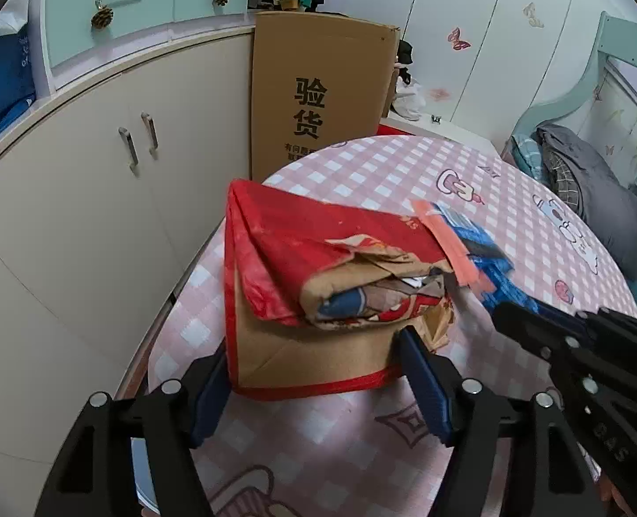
Input: am i right that the surface at (399,247) is further from camera than the surface at (366,282)
Answer yes or no.
Output: yes
Input: What's the camera's distance to the surface at (292,59)?
Output: It's about 0.687m away.
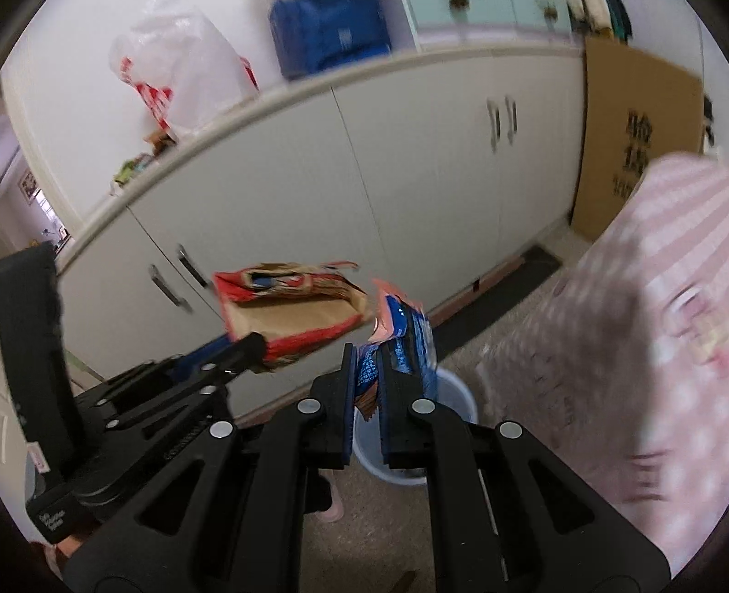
Input: am i right that the surface at (491,148) is further from camera than the surface at (598,315)
Answer yes or no.
Output: yes
Input: What's the camera's distance to the surface at (390,437)?
Output: It's about 0.071m away.
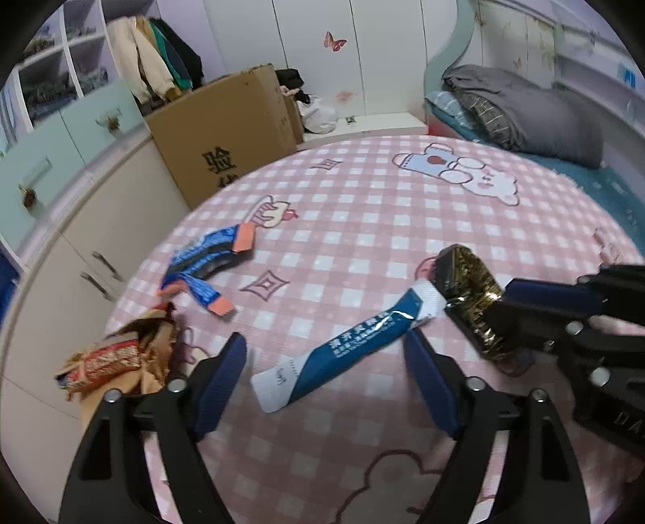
Input: am i right that the surface at (485,234) is further from camera than the surface at (127,252)
Answer yes or no.
Output: no
Input: What's the camera's distance to the surface at (266,119)?
Output: It's about 0.682m away.
